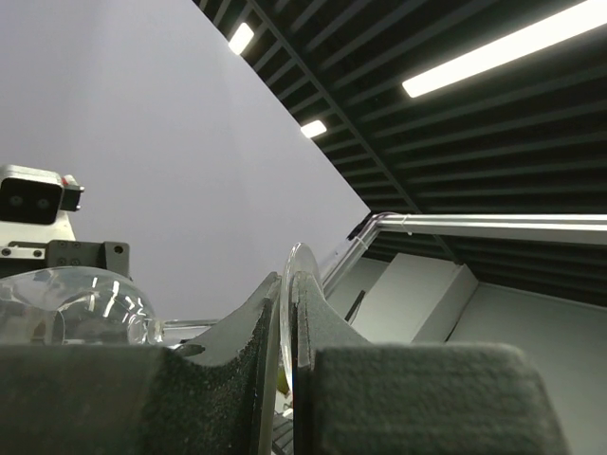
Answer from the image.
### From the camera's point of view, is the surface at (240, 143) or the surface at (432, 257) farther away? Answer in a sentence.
The surface at (432, 257) is more distant.

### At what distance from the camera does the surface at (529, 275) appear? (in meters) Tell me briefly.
About 3.0 metres from the camera.

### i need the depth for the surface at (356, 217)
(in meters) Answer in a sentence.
That's 1.0 metres.

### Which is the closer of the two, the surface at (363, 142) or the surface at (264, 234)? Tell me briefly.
the surface at (264, 234)

